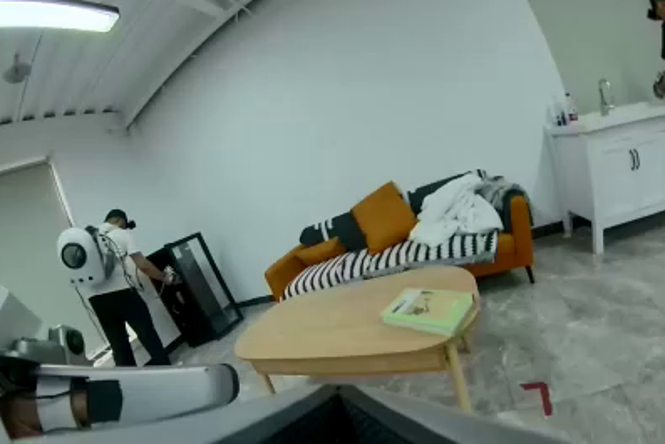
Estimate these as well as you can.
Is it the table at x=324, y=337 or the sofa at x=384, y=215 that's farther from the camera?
The sofa
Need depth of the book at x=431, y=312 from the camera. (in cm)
66.7 cm
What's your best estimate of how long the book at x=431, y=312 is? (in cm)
26.0 cm
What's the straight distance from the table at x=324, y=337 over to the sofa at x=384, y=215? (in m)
1.100 m
